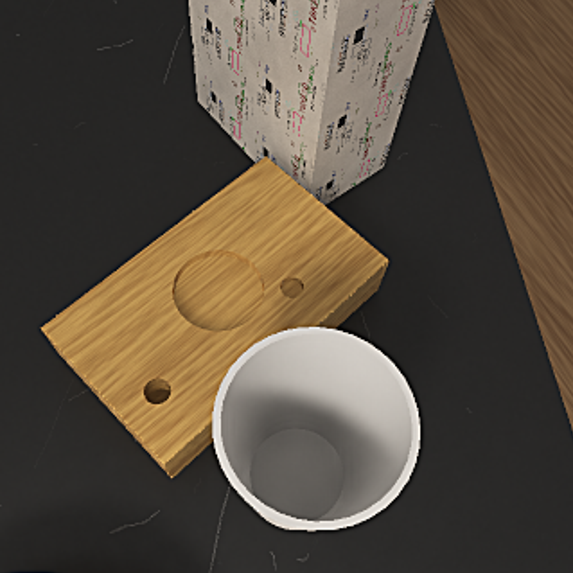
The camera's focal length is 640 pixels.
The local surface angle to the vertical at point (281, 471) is 90°.
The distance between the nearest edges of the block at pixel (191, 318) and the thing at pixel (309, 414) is 0.013 m.
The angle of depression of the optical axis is 62°.
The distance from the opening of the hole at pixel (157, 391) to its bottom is 0.016 m.
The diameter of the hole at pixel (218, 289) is 0.048 m.
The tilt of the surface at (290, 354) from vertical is 7°.
